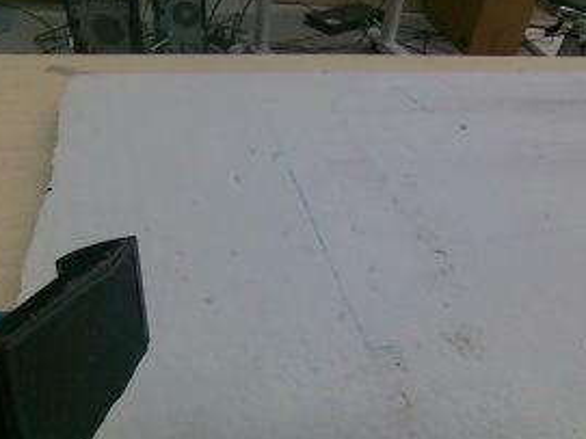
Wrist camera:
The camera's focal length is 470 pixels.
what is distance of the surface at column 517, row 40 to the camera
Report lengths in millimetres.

2189mm.

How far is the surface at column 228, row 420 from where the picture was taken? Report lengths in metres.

0.166m.

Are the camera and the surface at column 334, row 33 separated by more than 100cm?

Yes.

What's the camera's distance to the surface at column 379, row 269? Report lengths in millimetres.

227mm.

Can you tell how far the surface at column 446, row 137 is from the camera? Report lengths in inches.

13.0in.

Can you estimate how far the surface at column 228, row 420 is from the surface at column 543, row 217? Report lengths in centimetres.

21.5cm.

